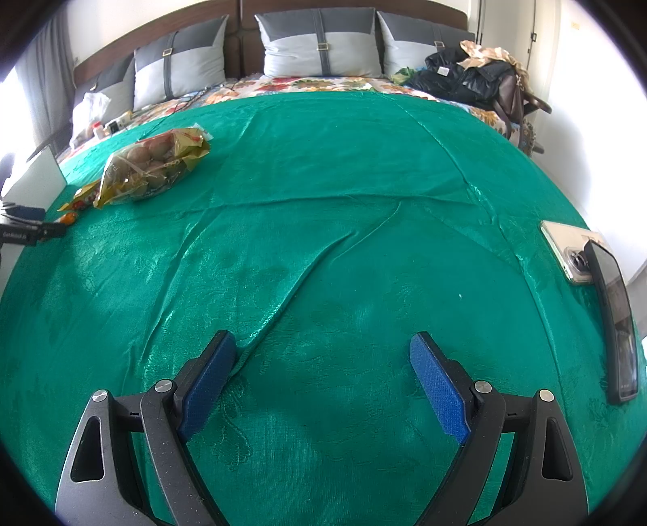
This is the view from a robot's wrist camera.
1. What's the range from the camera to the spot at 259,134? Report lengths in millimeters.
267
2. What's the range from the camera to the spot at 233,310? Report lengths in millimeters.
127
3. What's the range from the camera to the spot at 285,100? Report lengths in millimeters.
373
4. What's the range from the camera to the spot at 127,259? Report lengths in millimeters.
151
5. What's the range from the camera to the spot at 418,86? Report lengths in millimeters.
751
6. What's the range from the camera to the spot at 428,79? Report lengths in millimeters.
744
